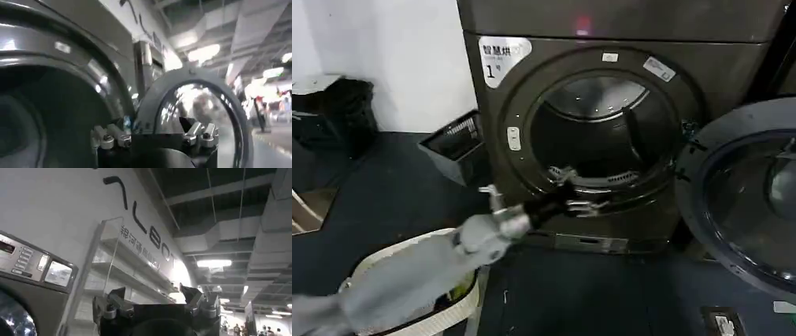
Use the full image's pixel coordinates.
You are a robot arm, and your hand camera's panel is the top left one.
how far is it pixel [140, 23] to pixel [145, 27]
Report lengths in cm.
Close to 28.6 centimetres.

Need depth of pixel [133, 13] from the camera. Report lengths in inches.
Its depth is about 113.6 inches.

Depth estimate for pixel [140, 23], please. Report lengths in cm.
About 313.1 centimetres from the camera.

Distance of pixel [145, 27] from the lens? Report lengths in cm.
Roughly 339.3 centimetres from the viewpoint.

